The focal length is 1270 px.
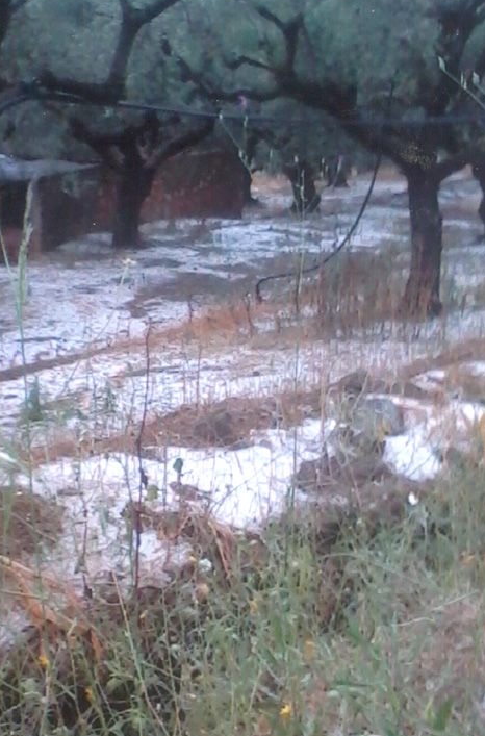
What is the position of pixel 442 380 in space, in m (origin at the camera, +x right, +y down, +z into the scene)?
(0.86, 0.05, 5.51)

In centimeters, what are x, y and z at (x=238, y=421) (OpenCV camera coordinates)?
(-1, 20, 492)

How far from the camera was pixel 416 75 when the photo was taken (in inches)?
340

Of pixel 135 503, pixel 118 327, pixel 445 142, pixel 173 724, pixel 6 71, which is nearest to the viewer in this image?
pixel 173 724

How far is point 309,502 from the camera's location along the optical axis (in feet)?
13.6

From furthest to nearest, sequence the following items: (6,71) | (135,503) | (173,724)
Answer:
1. (6,71)
2. (135,503)
3. (173,724)

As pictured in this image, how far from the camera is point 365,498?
4219mm

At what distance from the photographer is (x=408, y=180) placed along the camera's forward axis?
8.91 metres

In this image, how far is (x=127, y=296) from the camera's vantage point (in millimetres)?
6548

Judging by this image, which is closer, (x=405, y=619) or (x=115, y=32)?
(x=405, y=619)

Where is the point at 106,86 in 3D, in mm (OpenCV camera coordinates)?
(-824, -1706, 7641)

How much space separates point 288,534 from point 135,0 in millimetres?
4782

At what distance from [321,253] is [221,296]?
0.89 m

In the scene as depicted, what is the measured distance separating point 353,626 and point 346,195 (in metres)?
5.83

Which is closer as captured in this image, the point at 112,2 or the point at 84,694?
the point at 84,694

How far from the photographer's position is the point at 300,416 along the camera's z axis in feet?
16.0

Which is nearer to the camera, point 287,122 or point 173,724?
point 173,724

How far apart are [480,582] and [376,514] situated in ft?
2.35

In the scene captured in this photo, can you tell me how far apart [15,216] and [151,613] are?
162 inches

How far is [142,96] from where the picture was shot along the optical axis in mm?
8118

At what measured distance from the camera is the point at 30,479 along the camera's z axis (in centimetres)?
353

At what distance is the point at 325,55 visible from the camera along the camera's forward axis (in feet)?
29.0

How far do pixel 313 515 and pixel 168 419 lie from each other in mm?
1105
